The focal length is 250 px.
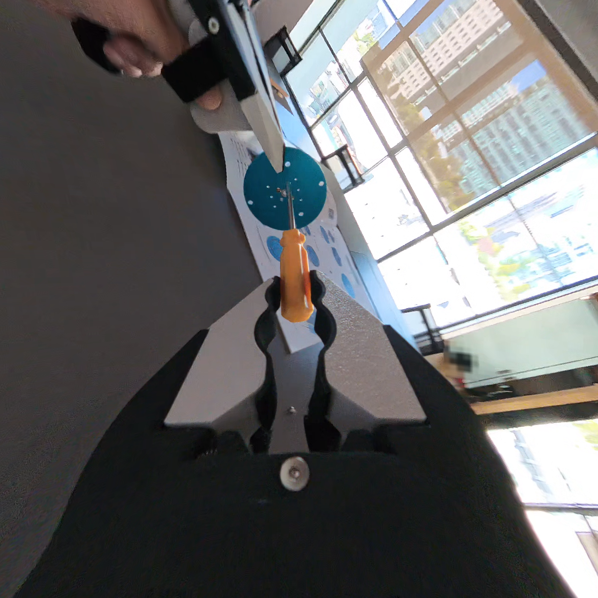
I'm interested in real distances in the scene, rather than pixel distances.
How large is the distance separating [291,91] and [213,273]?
17.047ft

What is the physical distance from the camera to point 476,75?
2811mm

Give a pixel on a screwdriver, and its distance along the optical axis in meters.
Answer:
[294, 275], 0.140 meters

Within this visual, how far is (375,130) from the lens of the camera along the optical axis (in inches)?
138.31

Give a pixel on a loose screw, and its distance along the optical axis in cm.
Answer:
(292,410), 23.0 cm

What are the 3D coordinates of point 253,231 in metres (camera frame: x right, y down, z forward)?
(-0.054, -0.082, 0.304)

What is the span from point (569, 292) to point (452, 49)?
2999 millimetres

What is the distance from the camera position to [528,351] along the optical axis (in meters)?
2.739

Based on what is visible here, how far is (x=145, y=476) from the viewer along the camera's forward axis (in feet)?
0.175

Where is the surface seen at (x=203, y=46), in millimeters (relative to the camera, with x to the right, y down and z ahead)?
(-59, -156, 155)

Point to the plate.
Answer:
(281, 184)

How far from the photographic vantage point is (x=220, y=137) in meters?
0.313

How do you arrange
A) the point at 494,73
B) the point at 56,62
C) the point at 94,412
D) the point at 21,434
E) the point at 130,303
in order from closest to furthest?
1. the point at 21,434
2. the point at 94,412
3. the point at 130,303
4. the point at 56,62
5. the point at 494,73

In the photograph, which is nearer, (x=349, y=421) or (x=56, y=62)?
(x=349, y=421)

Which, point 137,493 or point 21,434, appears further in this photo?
point 21,434

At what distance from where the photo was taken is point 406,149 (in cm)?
330.3

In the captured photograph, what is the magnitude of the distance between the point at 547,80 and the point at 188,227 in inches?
158.33

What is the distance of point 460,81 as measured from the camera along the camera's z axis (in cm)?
290.5

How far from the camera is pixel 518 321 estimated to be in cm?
272.5

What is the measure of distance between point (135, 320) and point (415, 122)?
13.533 feet
